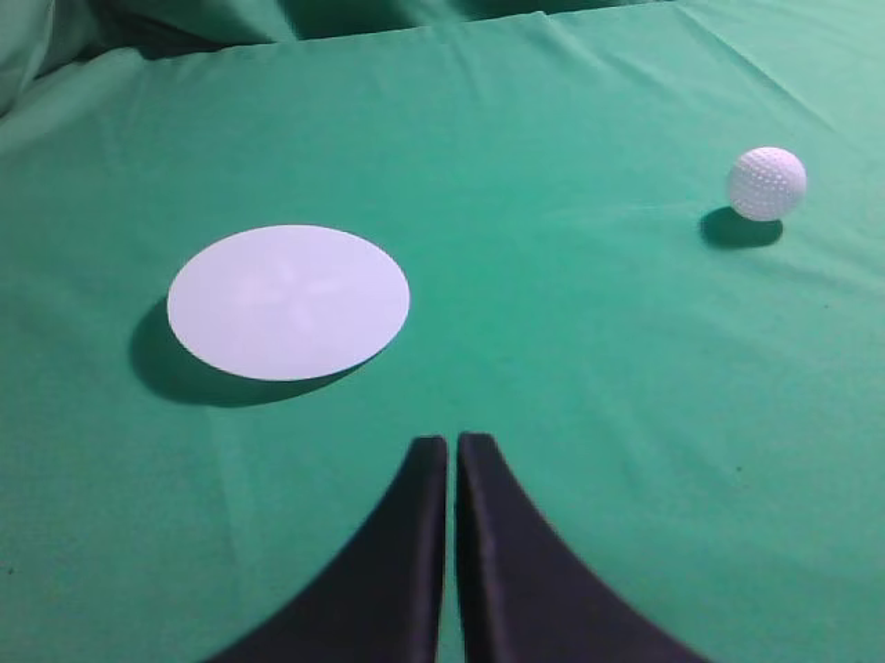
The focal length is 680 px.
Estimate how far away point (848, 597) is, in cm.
22.2
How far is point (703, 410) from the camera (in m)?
0.284
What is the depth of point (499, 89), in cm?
54.6
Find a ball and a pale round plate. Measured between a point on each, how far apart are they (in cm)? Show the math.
Ball: at (768, 184), depth ≈ 35.8 cm
Pale round plate: at (288, 303), depth ≈ 34.2 cm
Difference across the image ≈ 25.5 cm
Depth difference = 35.8 - 34.2 = 1.6 cm
Straight-line distance = √(difference across the image² + depth difference²) = √(25.5² + 1.6²) = 25.6 cm
